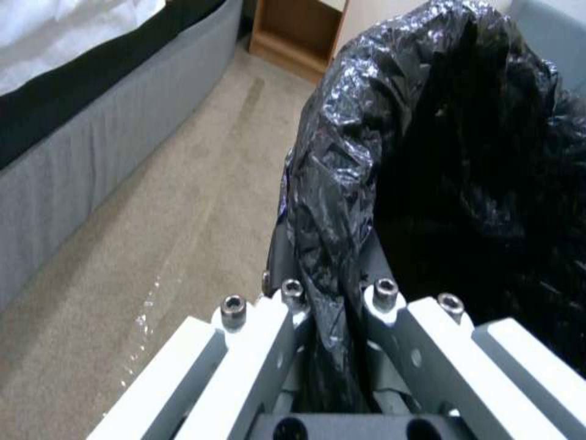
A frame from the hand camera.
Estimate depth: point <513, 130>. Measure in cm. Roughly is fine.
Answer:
18 cm
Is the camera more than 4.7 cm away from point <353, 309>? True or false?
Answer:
true
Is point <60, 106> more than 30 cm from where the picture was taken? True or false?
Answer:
true
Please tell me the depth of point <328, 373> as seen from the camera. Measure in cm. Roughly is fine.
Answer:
9 cm
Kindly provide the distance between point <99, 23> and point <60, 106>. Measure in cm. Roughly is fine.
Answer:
11 cm
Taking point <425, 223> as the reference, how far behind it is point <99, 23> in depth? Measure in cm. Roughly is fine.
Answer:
19 cm
